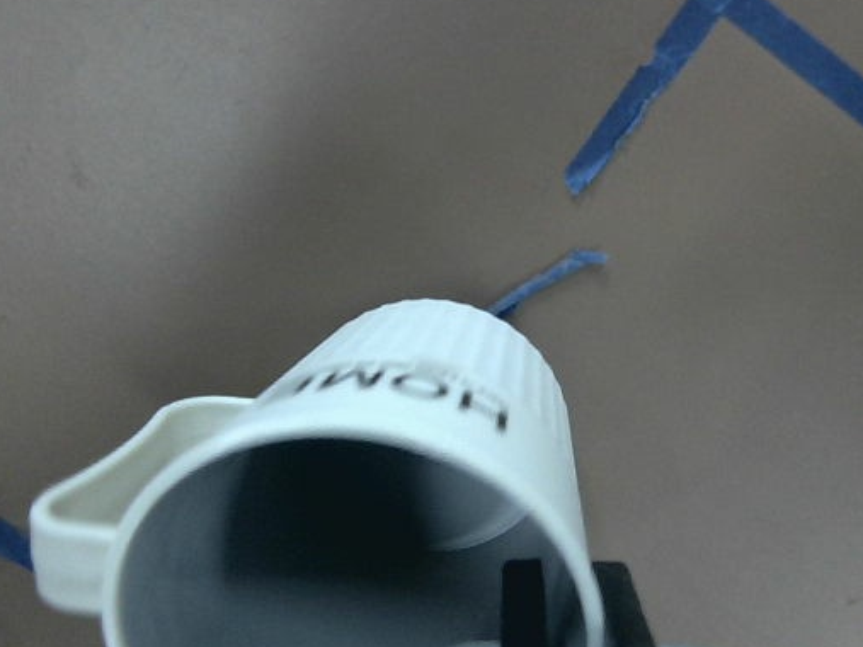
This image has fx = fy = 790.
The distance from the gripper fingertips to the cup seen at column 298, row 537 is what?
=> 74mm.
